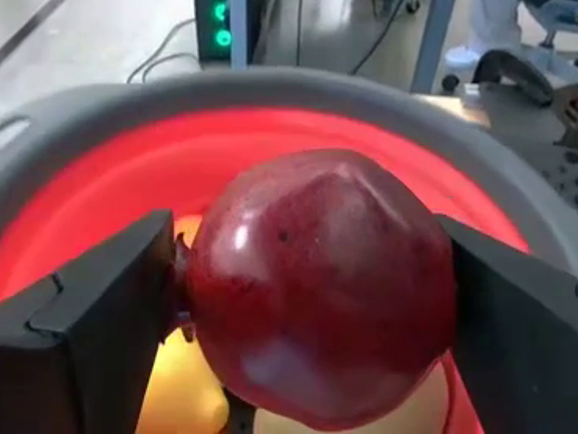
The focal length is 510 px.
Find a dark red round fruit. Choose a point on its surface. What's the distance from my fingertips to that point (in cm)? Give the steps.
Where the fingertips would meet: at (302, 245), depth ≈ 11.0 cm
Dark red round fruit: at (323, 284), depth ≈ 7.1 cm
Forward = object depth - fingertip depth = 7.1 - 11.0 = -3.9 cm
Right of the fingertips ≈ -0.1 cm
Down from the fingertips ≈ -0.1 cm
Total distance = √(forward² + right² + down²) = √((-3.9)² + (-0.1)² + (-0.1)²) = 3.9 cm
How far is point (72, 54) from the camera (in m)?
2.25
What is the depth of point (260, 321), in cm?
7.2
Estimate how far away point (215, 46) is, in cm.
204.4
